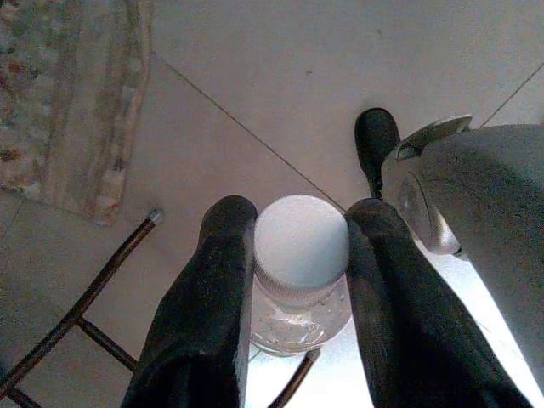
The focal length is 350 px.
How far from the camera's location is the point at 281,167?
642mm

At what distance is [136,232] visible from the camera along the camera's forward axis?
0.646 m

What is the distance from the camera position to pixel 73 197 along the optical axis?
710mm

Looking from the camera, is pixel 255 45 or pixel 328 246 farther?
pixel 255 45

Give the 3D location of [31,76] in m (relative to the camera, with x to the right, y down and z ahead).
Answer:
(-0.463, -0.242, 0.654)

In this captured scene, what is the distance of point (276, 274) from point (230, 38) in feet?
1.968

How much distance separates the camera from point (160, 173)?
67.7 centimetres

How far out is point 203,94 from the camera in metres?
0.631

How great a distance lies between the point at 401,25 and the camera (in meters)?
0.561

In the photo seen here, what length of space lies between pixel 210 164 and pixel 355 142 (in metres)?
0.272

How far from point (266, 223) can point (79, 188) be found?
0.727 metres

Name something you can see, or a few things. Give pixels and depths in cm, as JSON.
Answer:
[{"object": "patterned rug", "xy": [68, 93], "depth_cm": 65.6}, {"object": "white screw cap", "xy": [302, 241], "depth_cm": 9.2}, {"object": "pale tiled floor", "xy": [341, 76], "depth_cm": 59.1}]

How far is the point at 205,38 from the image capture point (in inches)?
23.87

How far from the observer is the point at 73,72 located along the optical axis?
25.41 inches

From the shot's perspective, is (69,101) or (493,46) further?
(69,101)

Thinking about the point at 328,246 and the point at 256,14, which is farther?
the point at 256,14

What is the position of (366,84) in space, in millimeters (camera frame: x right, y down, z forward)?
(156, -202, 589)

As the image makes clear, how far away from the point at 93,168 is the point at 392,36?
0.604 metres
